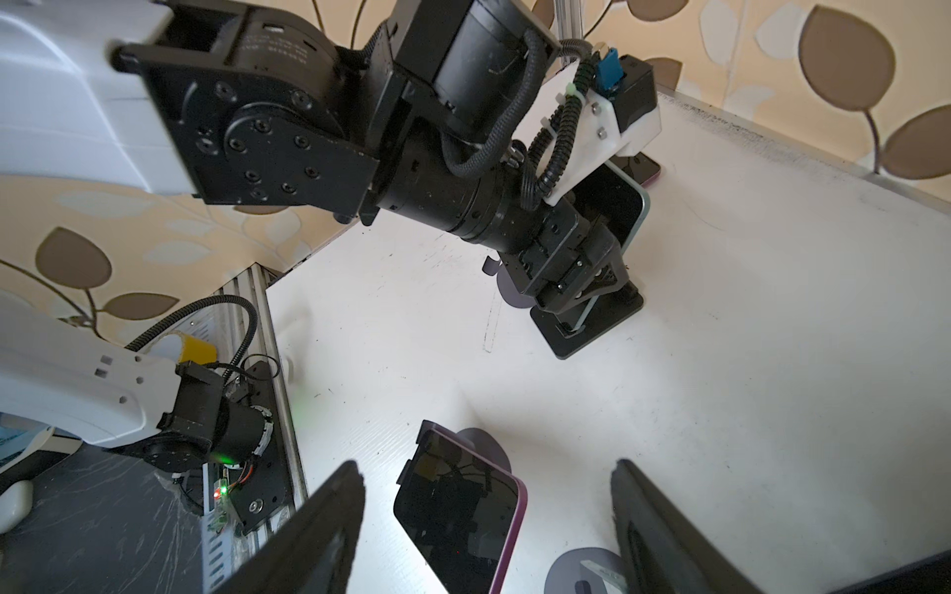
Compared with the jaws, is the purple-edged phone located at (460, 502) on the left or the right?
Left
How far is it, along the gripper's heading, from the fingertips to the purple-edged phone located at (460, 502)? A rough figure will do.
8 cm
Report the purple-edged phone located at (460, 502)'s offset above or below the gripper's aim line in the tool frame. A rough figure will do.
Down: 14 cm
